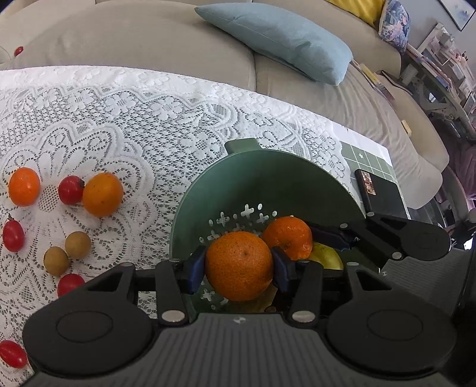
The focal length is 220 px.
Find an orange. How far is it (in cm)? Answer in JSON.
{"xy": [238, 262], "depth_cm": 12.2}
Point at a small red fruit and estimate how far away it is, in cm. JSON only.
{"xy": [71, 186], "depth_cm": 17.9}
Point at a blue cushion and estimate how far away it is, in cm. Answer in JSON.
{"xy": [285, 37], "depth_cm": 44.6}
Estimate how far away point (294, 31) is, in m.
0.443
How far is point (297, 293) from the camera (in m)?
0.074
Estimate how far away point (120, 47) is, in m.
0.356
